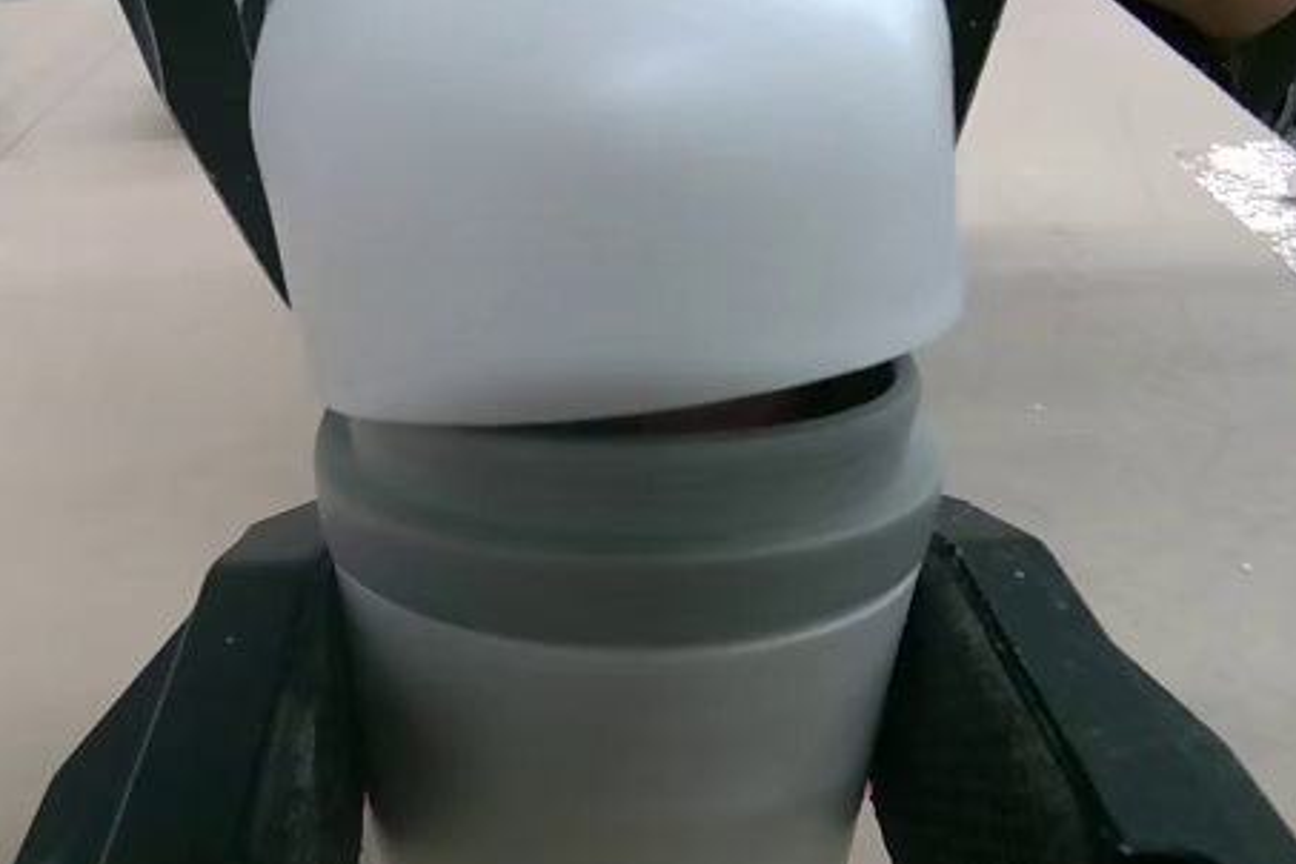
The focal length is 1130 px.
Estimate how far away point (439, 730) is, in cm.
7.4
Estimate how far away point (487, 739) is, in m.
0.071
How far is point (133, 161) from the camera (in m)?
0.350
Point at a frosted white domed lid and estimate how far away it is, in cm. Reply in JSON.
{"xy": [605, 133], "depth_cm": 5.5}
